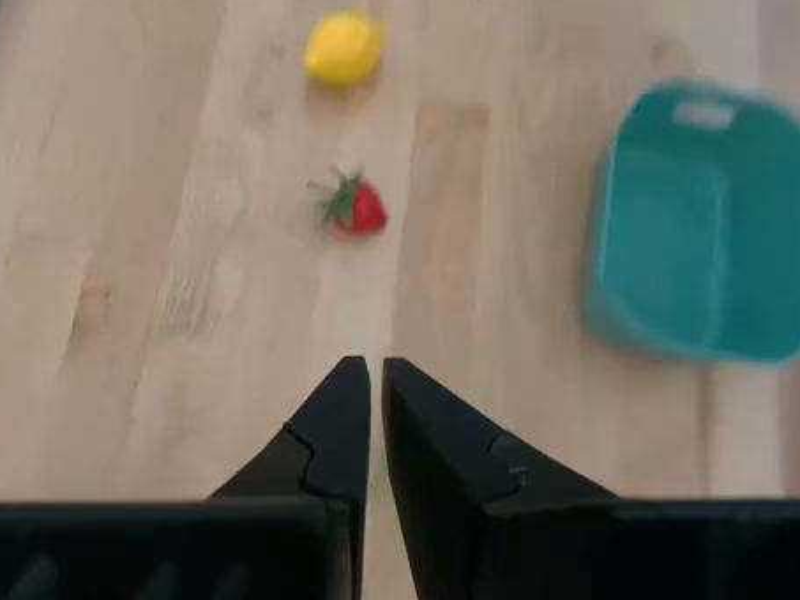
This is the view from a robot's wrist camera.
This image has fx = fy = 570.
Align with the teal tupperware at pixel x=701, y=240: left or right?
right

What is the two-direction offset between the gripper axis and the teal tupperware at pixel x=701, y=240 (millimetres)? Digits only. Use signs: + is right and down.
225, 39

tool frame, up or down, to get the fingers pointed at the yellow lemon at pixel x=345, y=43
up

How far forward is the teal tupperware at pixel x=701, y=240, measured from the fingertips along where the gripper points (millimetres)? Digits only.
251

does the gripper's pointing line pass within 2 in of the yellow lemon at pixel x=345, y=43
no

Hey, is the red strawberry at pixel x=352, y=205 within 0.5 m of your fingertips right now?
yes

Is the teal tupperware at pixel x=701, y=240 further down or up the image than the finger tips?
up

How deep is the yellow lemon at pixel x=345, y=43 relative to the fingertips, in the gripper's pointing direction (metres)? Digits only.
0.283

